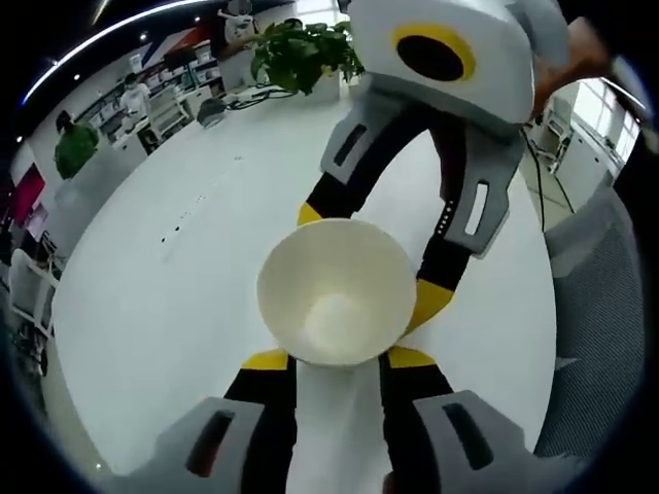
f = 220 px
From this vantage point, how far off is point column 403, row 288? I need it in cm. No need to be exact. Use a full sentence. Relative to the camera, point column 403, row 288 sits at a depth of 11cm.
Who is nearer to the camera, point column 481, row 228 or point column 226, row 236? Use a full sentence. Between point column 481, row 228 and point column 226, row 236, the one closer to the camera is point column 481, row 228.
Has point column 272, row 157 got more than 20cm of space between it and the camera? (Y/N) Y
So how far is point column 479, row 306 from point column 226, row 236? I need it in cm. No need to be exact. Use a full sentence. The distance of point column 479, row 306 from point column 226, row 236 is about 34cm.
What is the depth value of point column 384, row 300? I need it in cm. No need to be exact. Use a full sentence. As far as I can tell, point column 384, row 300 is 11cm from the camera.
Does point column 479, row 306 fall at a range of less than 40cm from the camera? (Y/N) Y
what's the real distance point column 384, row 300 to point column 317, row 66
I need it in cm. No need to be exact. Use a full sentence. The 3D distance between point column 384, row 300 and point column 317, row 66 comes to 65cm.
